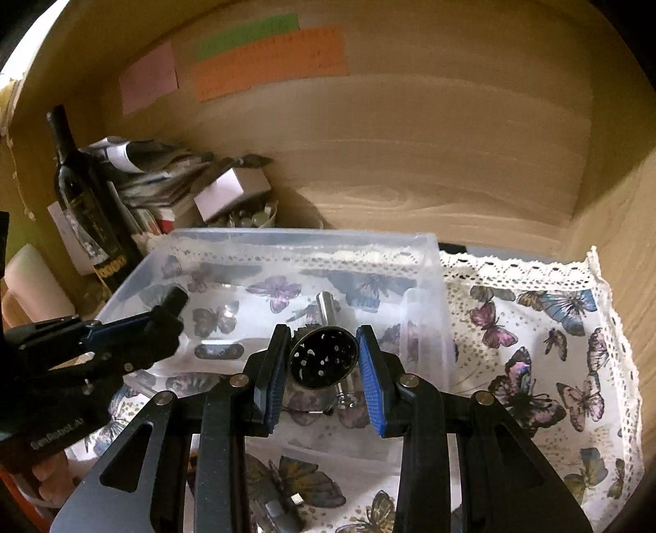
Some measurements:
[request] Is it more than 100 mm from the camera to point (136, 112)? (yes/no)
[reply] yes
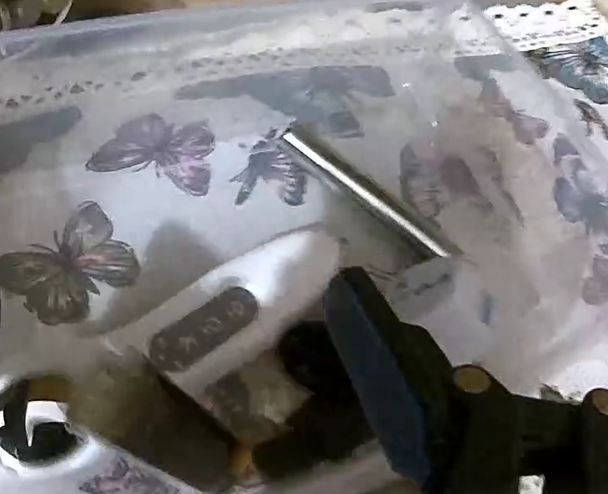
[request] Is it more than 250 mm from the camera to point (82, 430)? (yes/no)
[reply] no
